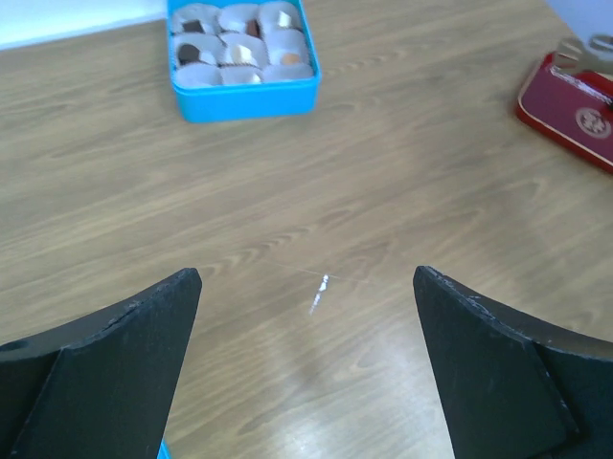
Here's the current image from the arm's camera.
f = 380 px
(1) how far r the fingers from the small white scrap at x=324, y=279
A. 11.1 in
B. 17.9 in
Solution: A.
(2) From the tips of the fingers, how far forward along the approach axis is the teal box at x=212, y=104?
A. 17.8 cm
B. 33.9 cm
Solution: B.
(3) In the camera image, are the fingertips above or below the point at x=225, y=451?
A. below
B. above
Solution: B.
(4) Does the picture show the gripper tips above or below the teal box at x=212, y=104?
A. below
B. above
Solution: A.
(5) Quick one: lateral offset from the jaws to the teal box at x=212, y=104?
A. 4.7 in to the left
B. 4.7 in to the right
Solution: A.
